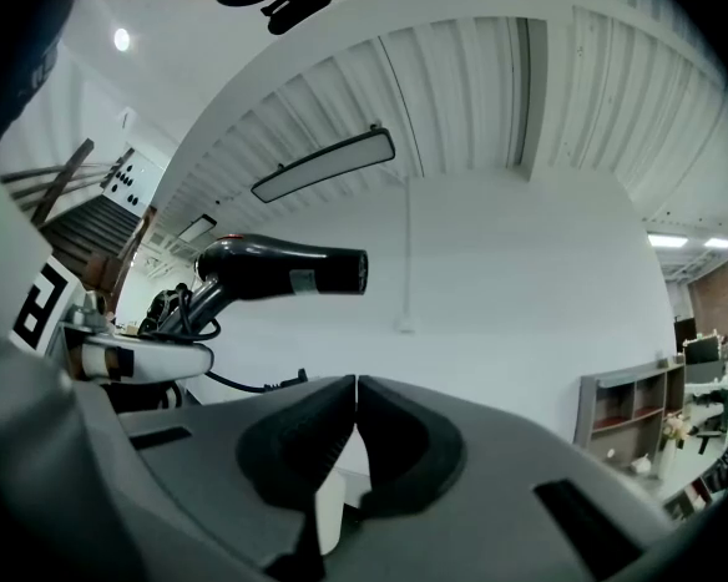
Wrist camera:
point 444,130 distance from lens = 3.5 feet
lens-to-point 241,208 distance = 6.7 feet
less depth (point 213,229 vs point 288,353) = Point 288,353
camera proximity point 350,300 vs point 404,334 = Point 404,334
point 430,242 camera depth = 4.0 feet
